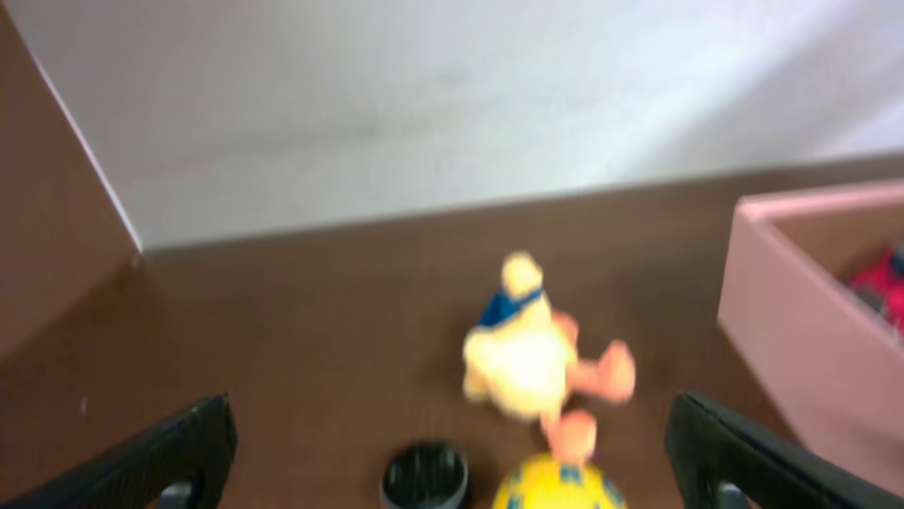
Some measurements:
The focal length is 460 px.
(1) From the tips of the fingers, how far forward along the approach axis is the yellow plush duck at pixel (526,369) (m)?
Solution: 0.160 metres
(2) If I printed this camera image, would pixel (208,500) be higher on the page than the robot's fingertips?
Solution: no
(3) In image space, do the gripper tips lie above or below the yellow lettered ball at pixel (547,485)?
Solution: above
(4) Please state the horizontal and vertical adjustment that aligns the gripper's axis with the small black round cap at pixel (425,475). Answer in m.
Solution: left: 0.016 metres; down: 0.161 metres
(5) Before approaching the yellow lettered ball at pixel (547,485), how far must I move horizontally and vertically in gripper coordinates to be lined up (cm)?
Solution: right: 4.6 centimetres; down: 12.6 centimetres
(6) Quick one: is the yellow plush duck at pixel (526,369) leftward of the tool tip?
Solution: no
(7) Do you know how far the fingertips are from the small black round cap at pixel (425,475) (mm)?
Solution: 197 millimetres
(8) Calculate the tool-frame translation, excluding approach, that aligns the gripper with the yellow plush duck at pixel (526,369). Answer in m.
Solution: right: 0.046 metres; down: 0.121 metres
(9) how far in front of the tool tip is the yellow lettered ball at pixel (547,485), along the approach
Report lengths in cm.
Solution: 8.0 centimetres
